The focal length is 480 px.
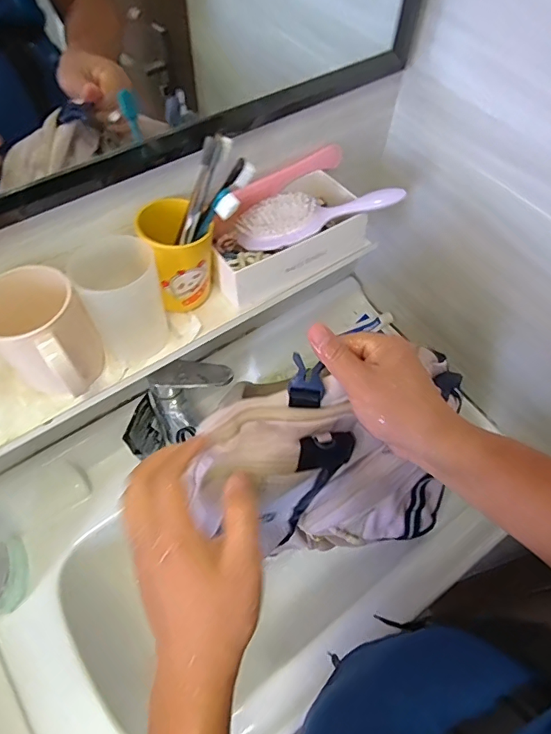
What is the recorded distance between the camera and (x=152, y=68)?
1.066 meters

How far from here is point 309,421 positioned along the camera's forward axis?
15.92 inches

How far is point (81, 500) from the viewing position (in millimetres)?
723

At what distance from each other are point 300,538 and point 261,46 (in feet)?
2.513

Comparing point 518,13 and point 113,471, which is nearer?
point 518,13

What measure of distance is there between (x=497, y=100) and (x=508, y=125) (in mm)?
27

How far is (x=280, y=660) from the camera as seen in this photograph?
30.61 inches

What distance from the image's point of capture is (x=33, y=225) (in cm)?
44.9

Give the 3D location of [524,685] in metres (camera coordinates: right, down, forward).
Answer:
(0.165, 0.212, 0.319)

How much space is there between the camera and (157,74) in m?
1.078

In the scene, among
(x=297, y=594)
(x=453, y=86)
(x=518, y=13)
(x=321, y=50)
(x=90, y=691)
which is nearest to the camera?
(x=518, y=13)

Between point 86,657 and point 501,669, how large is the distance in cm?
52.6

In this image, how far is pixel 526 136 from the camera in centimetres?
49.2

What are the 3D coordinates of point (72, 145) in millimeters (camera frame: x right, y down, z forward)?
(-268, -292, 632)

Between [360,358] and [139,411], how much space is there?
37.9cm

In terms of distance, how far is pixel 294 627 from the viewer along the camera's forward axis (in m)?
0.780

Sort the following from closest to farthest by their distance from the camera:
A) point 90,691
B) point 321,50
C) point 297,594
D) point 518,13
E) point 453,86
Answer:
point 518,13 → point 453,86 → point 90,691 → point 321,50 → point 297,594

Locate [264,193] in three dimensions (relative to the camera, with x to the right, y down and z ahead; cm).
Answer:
(-1.3, -20.8, 57.5)

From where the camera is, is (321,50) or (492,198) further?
(321,50)

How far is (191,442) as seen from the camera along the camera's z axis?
36.9 cm

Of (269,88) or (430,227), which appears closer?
(430,227)

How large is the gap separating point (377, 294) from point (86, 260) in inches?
21.27

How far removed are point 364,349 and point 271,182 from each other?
0.897 feet
